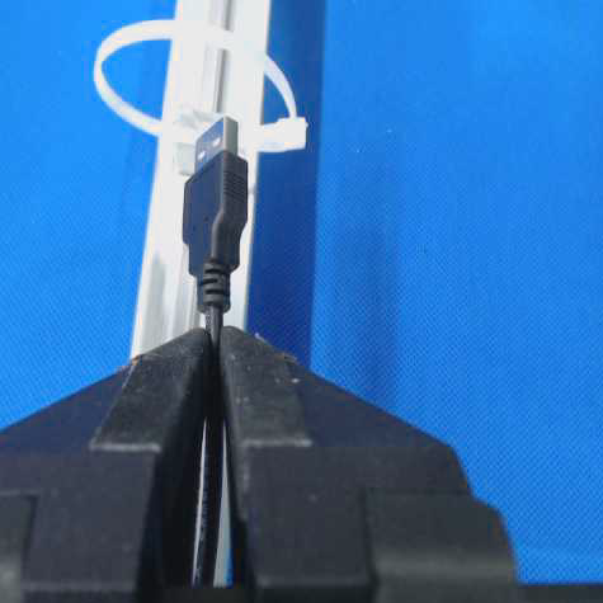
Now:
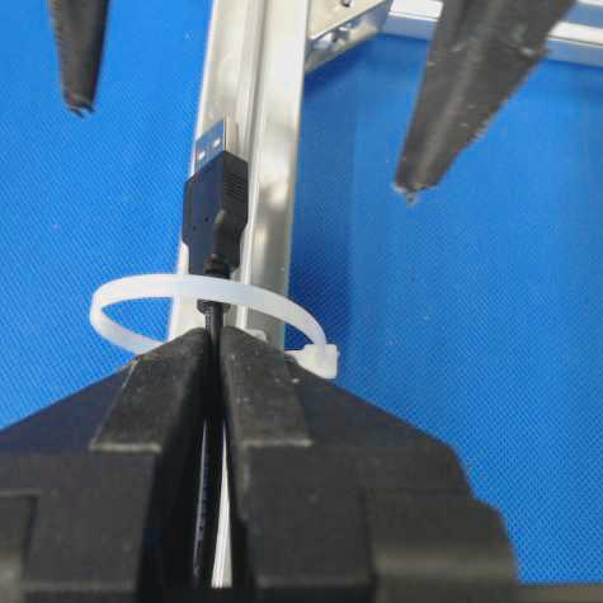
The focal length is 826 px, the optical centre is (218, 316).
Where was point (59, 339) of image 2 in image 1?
[68, 147]
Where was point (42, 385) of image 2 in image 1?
[55, 184]
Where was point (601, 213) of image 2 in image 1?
[546, 48]
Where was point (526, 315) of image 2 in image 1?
[478, 130]
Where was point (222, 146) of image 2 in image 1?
moved
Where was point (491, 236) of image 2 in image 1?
[448, 66]
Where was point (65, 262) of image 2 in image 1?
[71, 85]
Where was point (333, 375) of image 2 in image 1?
[304, 143]
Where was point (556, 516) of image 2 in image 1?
[501, 289]
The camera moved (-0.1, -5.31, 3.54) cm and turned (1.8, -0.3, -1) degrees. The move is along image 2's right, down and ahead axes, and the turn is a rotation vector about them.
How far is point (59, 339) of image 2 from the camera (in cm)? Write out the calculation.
Match in image 1: (68, 147)
Lens distortion: small
Corrected for the turn = (68, 147) rotated by (-1.8, 0.3, 1) degrees = (76, 171)
Parallax in y = 171 - 339 = -168 px
Pixels from centre = 171 - 316 = -145 px
Depth = (focal length * move down - pixels from centre * move ahead) / parallax = (826 * (-5.31) - (-145) * 3.54) / (-168) = (-4386.06 - (-513.3)) / (-168) = -3872.76 / (-168) = 23.1 cm
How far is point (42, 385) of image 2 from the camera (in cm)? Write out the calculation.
Match in image 1: (55, 184)
Lens distortion: small
Corrected for the turn = (55, 184) rotated by (-1.8, 0.3, 1) degrees = (62, 208)
Parallax in y = 208 - 385 = -177 px
Pixels from centre = 208 - 316 = -108 px
Depth = (focal length * move down - pixels from centre * move ahead) / parallax = (826 * (-5.31) - (-108) * 3.54) / (-177) = (-4386.06 - (-382.32)) / (-177) = -4003.74 / (-177) = 22.6 cm
